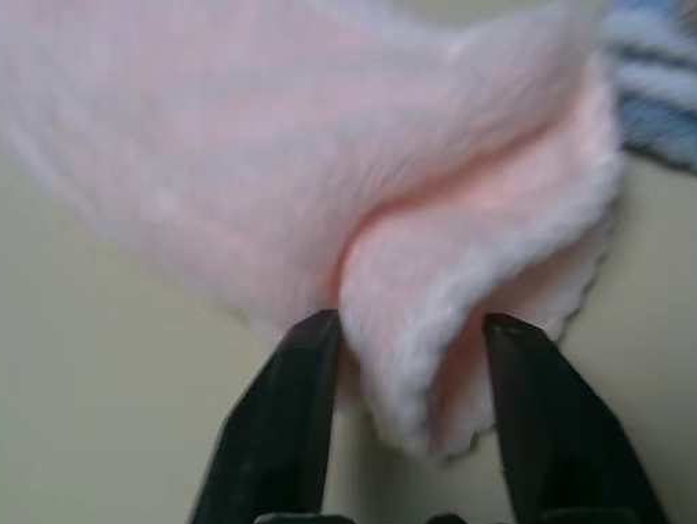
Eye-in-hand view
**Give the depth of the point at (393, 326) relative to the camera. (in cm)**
It's about 11.0 cm away.

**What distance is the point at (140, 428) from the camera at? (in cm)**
Maybe 13.2 cm.

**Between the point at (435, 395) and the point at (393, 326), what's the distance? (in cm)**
Approximately 1.8 cm.

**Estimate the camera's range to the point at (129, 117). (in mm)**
Depth: 157 mm.

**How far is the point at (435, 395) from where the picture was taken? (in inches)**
Close to 4.5 in.

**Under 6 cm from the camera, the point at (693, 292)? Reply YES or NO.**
NO

